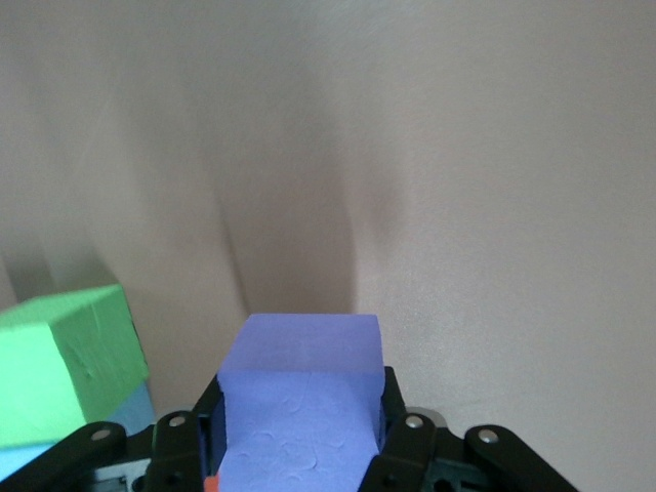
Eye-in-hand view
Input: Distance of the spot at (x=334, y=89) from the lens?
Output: approx. 210 millimeters
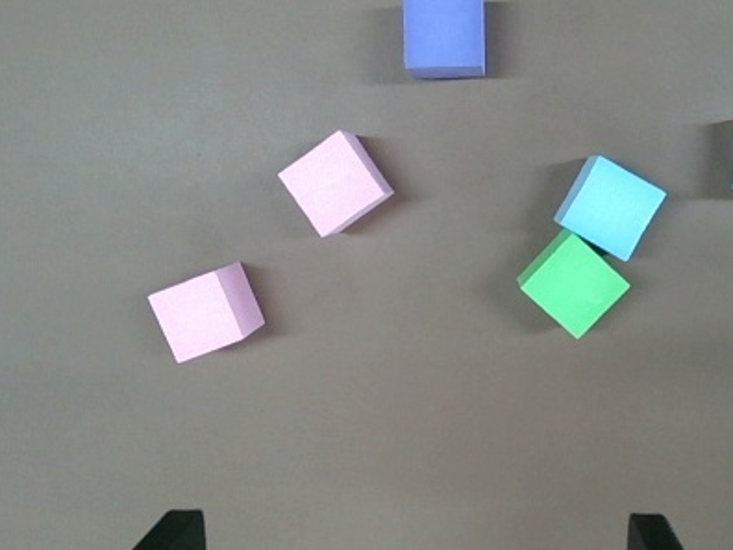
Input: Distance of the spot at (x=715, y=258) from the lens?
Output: approx. 579 millimeters
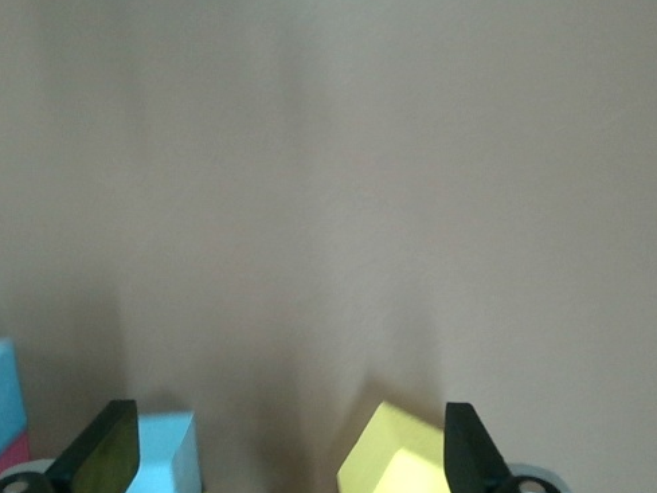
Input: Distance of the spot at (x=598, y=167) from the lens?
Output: approx. 352 millimeters
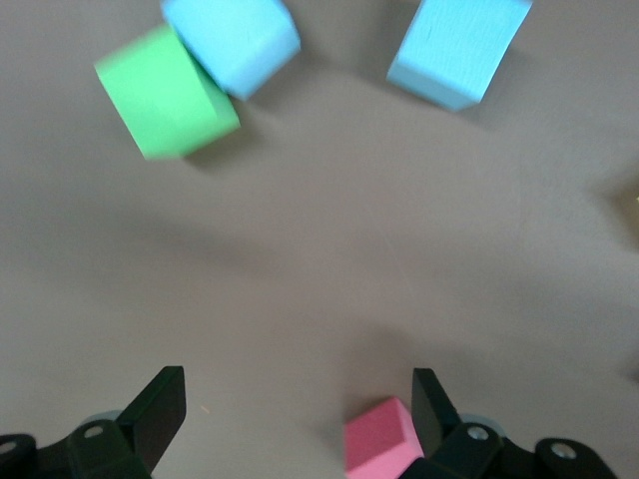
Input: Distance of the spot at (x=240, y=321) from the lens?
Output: approx. 352 millimeters
